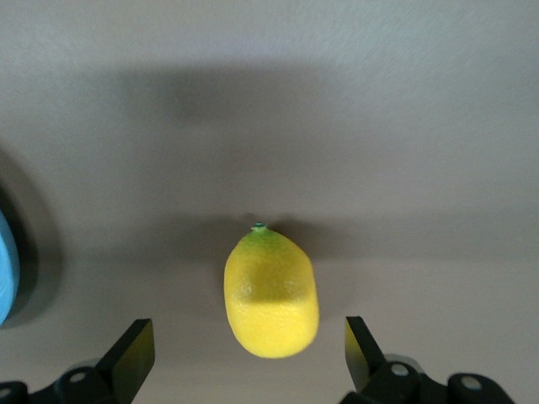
Taking the camera as the origin, where is the lemon? Express it as x, y, z in millimetres along x right, y down, z forward. Answer: (-1, 48, 186)
